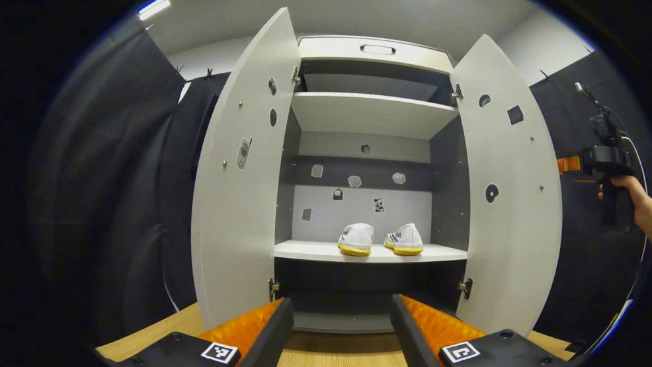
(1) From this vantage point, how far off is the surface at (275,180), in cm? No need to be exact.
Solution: About 46 cm.
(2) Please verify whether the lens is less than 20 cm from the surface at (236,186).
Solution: No.
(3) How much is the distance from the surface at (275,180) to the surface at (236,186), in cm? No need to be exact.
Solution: About 18 cm.
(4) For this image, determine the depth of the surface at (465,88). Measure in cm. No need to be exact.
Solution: About 42 cm.
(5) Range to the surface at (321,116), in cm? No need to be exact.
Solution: About 67 cm.
